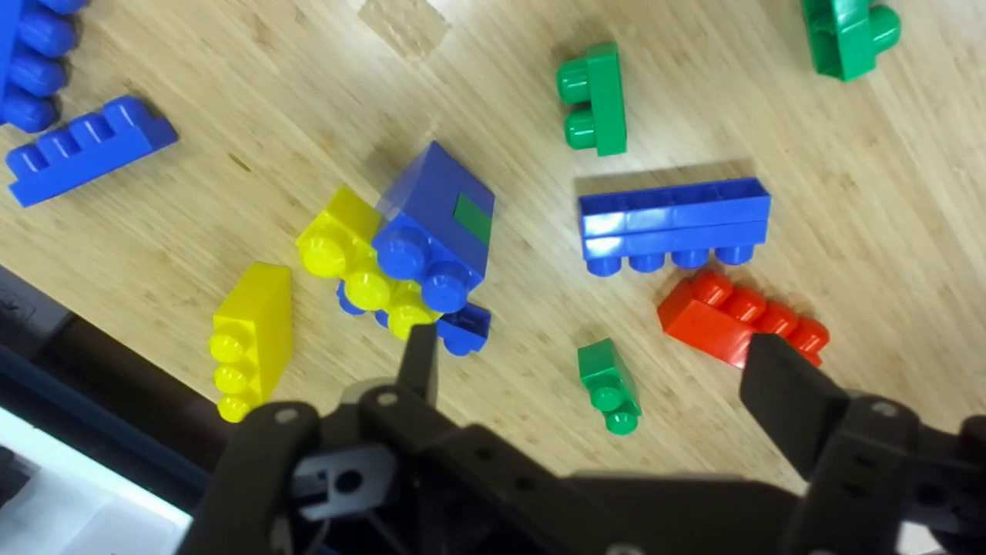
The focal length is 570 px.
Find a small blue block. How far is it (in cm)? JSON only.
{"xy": [682, 220], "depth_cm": 39.3}
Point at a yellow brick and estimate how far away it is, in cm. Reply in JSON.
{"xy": [251, 345], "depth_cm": 42.0}
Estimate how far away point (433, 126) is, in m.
0.40
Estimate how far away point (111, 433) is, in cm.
58.6
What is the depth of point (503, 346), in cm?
50.6
